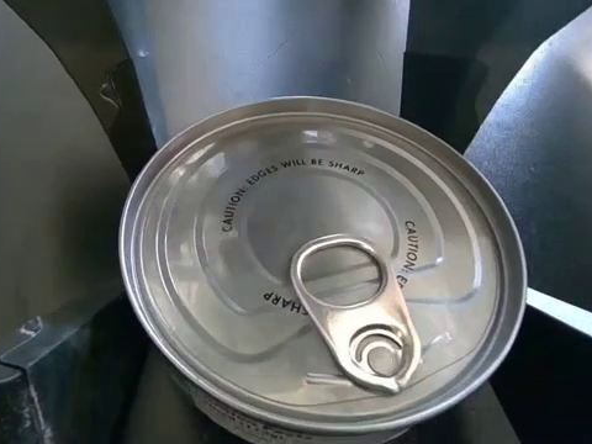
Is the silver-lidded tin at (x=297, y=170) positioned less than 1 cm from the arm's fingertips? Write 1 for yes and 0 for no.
0
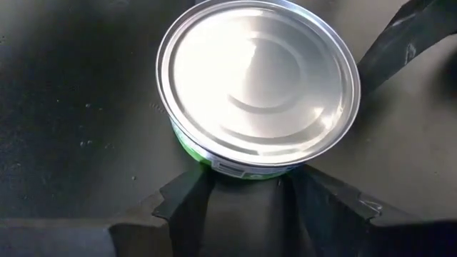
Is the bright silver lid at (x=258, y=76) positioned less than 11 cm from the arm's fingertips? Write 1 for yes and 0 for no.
1
